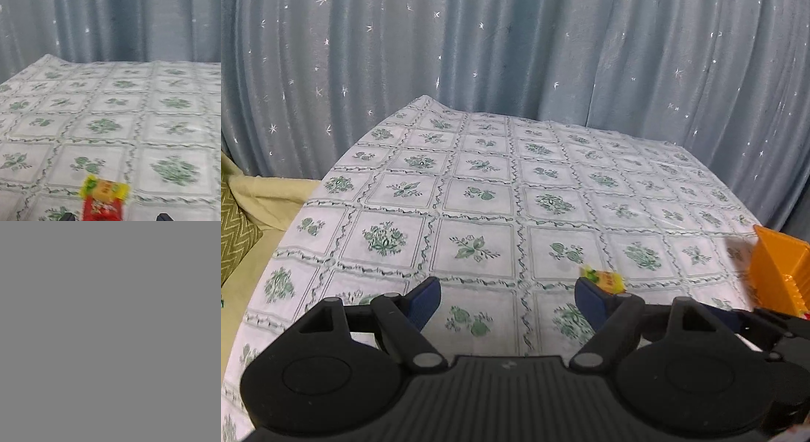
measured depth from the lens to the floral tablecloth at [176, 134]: 12.9 inches
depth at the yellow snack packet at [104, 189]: 9.4 inches
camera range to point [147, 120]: 14.5 inches
